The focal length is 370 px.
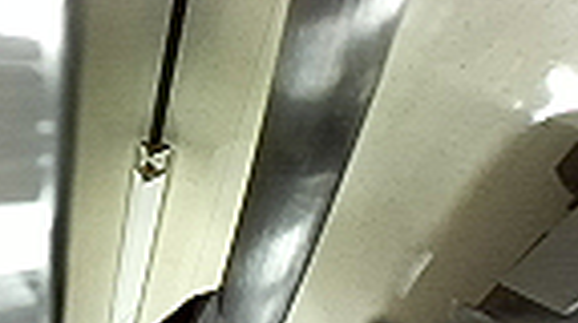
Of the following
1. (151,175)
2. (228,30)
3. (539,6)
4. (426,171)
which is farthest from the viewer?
(151,175)

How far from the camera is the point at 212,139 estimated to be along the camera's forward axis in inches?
35.61

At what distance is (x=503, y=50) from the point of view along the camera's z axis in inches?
23.02

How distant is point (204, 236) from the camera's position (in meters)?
1.05

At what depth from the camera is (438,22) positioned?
0.61 meters

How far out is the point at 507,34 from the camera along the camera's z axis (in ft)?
1.90

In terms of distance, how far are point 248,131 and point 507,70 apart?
51.4 cm

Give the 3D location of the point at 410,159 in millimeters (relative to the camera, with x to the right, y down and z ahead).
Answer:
(224, -4, 683)

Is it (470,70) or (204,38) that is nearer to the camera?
(470,70)

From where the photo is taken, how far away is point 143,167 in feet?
3.04

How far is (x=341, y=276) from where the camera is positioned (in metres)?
0.82

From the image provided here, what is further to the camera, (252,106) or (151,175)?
(151,175)

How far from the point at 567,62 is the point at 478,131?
154mm

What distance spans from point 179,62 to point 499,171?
2.335ft

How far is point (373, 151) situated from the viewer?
0.71m

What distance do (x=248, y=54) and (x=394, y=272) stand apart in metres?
0.55

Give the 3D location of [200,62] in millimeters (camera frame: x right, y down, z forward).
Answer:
(-208, -232, 843)

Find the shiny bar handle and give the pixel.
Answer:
[313, 135]
